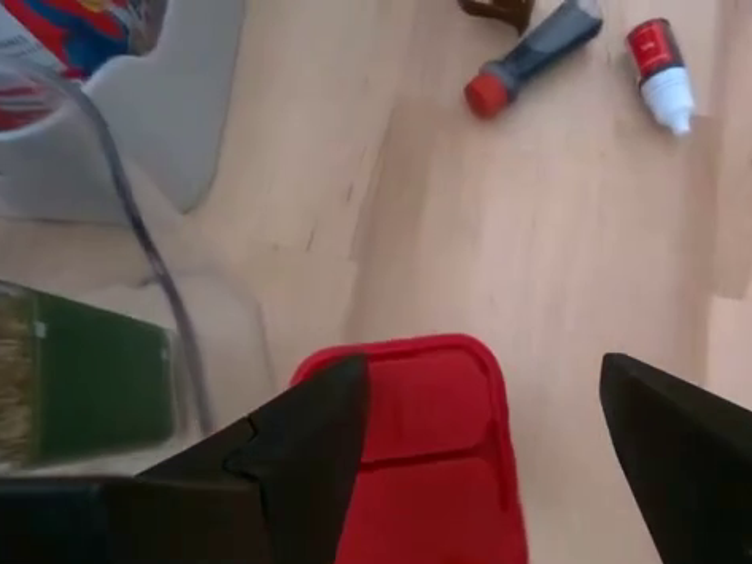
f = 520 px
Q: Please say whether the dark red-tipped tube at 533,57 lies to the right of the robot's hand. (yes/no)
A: Yes
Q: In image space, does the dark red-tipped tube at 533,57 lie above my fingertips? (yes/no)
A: Yes.
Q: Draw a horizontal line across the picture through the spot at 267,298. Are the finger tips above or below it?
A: The finger tips appear below the spot at 267,298 in the picture.
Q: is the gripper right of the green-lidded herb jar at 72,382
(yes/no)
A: Yes
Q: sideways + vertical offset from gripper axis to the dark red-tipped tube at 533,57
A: It's 0.026 m right and 0.073 m up.
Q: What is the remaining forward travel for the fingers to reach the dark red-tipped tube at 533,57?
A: Around 0.130 m forward.
